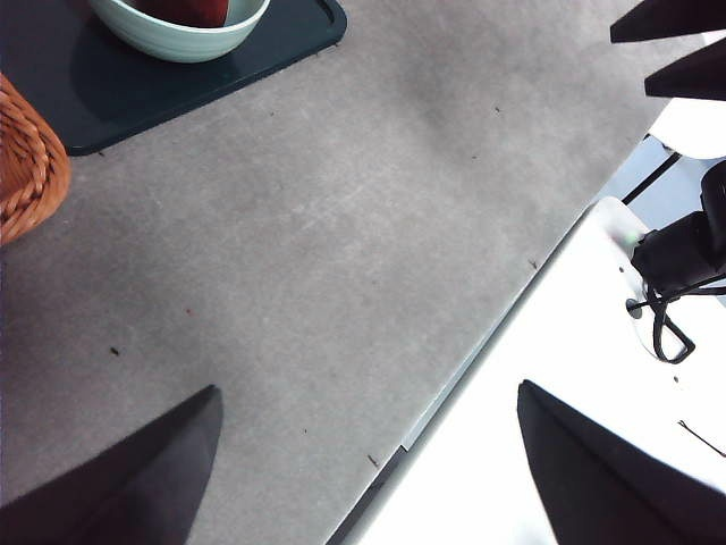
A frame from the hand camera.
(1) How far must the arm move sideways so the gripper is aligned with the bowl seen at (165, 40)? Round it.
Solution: I'd say 12 centimetres to the left.
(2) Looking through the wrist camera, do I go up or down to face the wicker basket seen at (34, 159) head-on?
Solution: Move up in the image.
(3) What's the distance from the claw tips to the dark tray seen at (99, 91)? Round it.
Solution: That's about 30 centimetres.
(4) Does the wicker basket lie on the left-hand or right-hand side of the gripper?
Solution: Left, that's it.
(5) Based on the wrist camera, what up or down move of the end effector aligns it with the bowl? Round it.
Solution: The bowl is 9 centimetres up.
